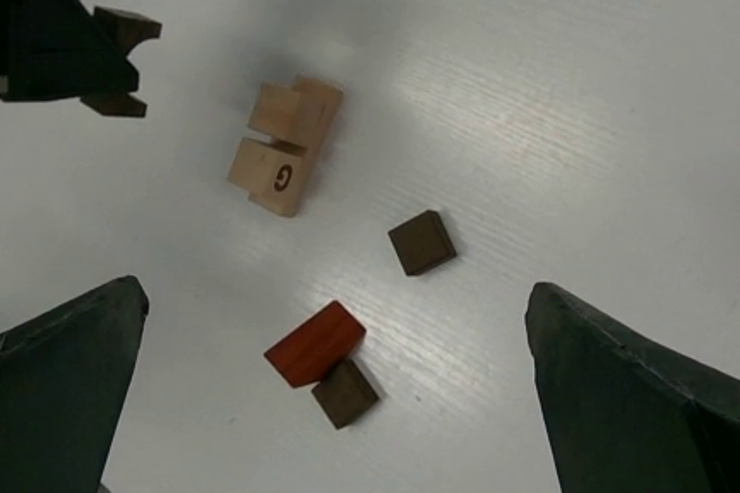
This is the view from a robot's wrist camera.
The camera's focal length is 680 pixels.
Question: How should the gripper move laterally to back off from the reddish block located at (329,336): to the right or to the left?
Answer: Right.

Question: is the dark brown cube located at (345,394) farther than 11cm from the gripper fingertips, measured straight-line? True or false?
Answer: True.

